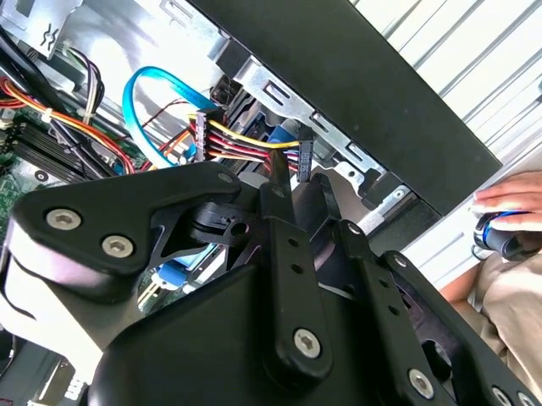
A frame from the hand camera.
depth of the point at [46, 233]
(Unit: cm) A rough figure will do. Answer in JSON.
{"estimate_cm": 6}

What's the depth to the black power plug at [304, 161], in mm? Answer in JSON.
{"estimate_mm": 151}

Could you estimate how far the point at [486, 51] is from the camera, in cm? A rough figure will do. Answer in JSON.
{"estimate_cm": 29}

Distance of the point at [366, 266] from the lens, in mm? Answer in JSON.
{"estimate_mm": 100}

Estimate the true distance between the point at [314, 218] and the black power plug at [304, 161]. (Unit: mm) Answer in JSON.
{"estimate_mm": 29}

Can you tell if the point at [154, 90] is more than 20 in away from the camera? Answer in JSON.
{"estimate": false}

